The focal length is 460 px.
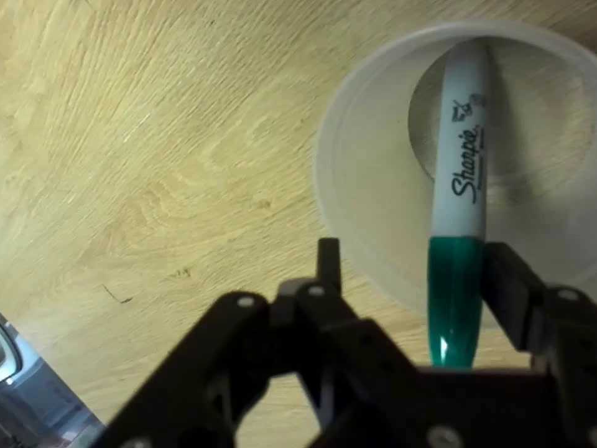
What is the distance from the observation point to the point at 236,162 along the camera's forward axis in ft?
0.983

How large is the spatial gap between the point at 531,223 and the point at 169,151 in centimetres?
23.6

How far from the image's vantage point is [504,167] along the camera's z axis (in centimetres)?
21.5

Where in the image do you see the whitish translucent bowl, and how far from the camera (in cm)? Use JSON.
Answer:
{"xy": [375, 199], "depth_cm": 19.9}

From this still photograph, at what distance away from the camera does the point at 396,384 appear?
81 mm

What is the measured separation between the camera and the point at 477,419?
3.14 inches

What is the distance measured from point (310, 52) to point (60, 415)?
0.814 metres

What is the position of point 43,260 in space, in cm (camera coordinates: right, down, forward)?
(-27.2, 3.9, 50.2)

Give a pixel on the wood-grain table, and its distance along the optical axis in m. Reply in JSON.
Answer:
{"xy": [168, 155], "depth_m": 0.328}

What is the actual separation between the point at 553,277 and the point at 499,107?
0.265 ft

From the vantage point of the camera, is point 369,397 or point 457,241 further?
point 457,241

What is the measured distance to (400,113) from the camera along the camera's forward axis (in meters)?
0.212

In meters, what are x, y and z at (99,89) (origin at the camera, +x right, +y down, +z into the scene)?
(-0.139, -0.094, 0.327)

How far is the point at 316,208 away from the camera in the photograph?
0.286m

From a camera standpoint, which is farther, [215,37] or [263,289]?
[263,289]

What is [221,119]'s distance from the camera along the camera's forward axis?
28.8cm

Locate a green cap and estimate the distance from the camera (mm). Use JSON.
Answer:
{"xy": [455, 290], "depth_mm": 158}

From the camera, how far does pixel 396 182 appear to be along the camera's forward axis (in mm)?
210

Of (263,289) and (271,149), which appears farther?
(263,289)

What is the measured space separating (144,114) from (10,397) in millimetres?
794
